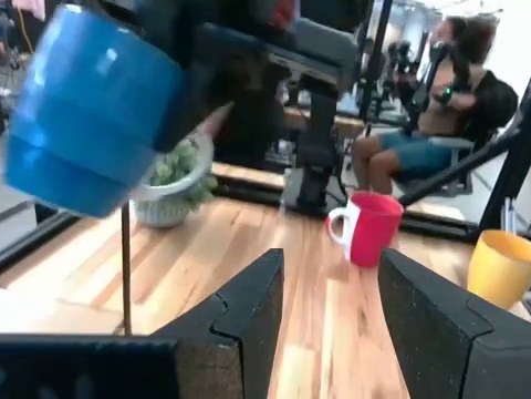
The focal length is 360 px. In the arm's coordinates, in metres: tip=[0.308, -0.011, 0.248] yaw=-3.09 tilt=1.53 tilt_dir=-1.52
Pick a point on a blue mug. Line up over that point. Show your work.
Blue mug: at (103, 89)
Spot straight below the gripper: below the image
Gap right in the image ~ -0.121 m
Gap up in the image ~ 0.099 m
Image right, in the arm's axes = (cos(yaw), sin(yaw)) = (cos(-3.09), sin(-3.09)) = (-0.999, -0.052)
Image up, in the arm's axes = (-sin(yaw), cos(yaw)) = (0.052, -0.999)
Move = gap right * image right + gap up * image up = -0.121 * (-0.999, -0.052) + 0.099 * (0.052, -0.999) = (0.126, -0.093) m
Goal = tip + move = (0.308, -0.011) + (0.126, -0.093) = (0.434, -0.104) m
Length of the move = sqrt(0.126**2 + (-0.093)**2) = 0.157 m
Lined up before the move (within 0.02 m)? 0.157 >= 0.02, so no
